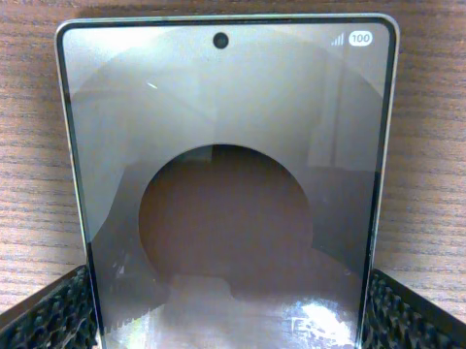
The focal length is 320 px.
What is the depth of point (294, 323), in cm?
9.5
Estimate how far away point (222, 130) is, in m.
0.080
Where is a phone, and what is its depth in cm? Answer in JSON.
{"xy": [227, 107], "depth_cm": 7.8}
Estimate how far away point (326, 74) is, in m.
0.075
